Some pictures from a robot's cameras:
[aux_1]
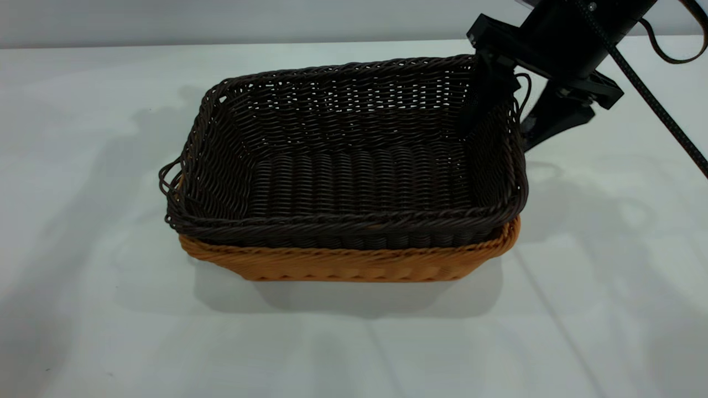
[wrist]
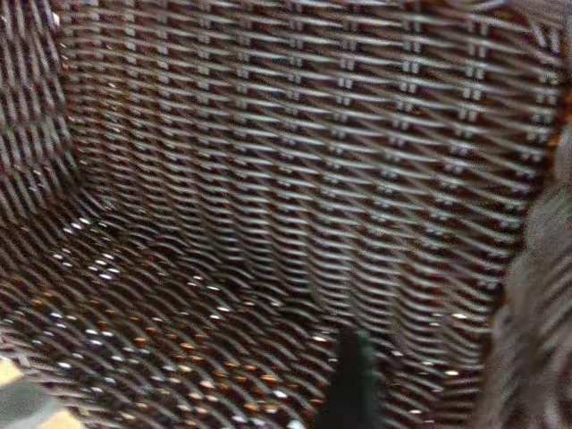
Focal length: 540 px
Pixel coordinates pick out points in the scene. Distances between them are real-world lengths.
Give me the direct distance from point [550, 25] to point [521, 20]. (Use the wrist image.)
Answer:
About 11 millimetres.
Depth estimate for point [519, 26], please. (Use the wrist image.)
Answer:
About 220 millimetres.
